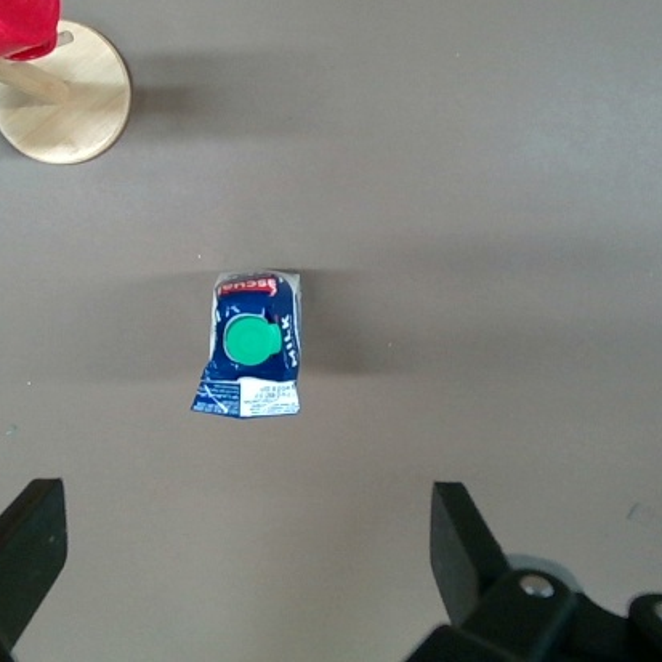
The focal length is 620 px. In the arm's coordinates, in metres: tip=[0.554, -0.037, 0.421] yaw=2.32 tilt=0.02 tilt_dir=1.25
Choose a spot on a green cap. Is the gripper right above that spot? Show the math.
Green cap: pixel (252, 337)
Going straight down, the gripper lands at: (268, 344)
Error right in the picture ≈ -0.009 m
Error up in the picture ≈ 0.005 m
Picture right, in the arm's axes = (cos(yaw), sin(yaw)) = (cos(2.32), sin(2.32)) = (-0.681, 0.732)
Picture up, in the arm's axes = (-sin(yaw), cos(yaw)) = (-0.732, -0.681)
Move = error right · picture right + error up · picture up = -0.009 · (-0.681, 0.732) + 0.005 · (-0.732, -0.681) = (0.002, -0.010) m
Target = tip + move = (0.554, -0.037) + (0.002, -0.010) = (0.556, -0.047) m
Distance to move = √(0.002² + (-0.010)²) = 0.010 m
Lined up (within 0.02 m)? 0.010 < 0.02, so yes
